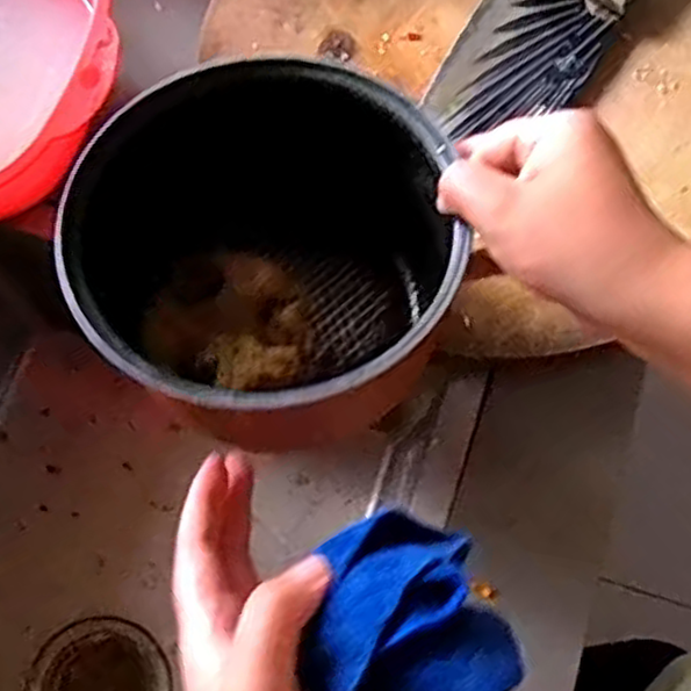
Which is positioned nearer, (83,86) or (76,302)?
(76,302)

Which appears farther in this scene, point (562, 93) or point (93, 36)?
point (562, 93)

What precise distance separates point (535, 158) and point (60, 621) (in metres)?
0.53

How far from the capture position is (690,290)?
301 mm

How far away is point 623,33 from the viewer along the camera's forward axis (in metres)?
0.53

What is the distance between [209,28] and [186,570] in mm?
366

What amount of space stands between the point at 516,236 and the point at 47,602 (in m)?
0.51

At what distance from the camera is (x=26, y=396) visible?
2.185 ft

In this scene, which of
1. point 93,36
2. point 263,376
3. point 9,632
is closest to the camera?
point 263,376

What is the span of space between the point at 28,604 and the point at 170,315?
0.34 meters

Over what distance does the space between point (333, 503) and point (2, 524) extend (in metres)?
0.26

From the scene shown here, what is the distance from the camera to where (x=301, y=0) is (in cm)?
54.0

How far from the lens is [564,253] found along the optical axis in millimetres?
316

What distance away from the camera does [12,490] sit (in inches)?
25.94

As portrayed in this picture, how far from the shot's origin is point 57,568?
2.167 feet

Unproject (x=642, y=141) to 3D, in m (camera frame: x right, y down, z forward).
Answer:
(0.186, -0.128, 0.518)

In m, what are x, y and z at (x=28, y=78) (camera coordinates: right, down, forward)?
(-0.188, -0.158, 0.491)

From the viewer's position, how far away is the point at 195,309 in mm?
455

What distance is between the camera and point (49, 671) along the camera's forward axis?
0.62 meters

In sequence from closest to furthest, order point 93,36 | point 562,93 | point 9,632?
1. point 93,36
2. point 562,93
3. point 9,632

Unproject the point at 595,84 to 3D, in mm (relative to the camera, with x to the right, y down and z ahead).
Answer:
(158, -165, 524)

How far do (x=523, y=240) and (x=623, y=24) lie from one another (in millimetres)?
285
